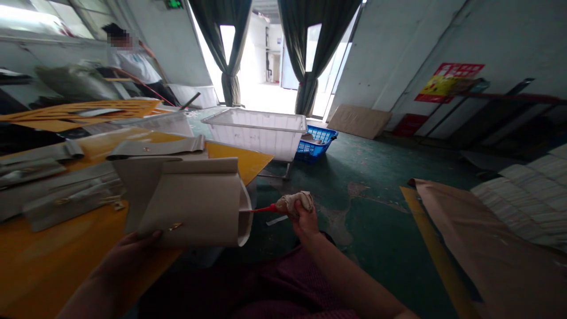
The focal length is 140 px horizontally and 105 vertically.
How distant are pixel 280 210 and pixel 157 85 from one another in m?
4.019

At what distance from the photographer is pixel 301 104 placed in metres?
3.378

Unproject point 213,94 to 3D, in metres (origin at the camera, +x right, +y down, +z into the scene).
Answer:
(-2.164, -2.618, 4.199)

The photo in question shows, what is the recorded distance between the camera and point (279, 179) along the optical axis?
4.772 feet

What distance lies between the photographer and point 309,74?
2859 millimetres

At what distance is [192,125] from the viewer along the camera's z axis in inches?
105.79

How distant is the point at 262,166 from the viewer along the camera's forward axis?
64.4cm

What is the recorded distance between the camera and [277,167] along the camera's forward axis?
1590 millimetres

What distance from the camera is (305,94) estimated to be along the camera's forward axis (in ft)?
10.433

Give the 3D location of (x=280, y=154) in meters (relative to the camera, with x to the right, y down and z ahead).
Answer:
(-0.049, -0.072, 1.109)

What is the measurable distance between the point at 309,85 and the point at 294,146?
2.863 meters

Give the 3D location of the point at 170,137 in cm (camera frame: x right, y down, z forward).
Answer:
(-65.7, -17.4, 80.1)

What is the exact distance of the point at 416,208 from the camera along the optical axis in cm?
132.0

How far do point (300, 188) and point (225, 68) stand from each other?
160.46 inches

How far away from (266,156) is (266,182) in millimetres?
737

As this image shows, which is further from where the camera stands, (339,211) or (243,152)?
(339,211)

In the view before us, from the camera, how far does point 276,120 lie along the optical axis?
4.428 ft

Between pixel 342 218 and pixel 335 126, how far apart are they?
2714 millimetres

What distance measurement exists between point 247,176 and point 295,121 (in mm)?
999
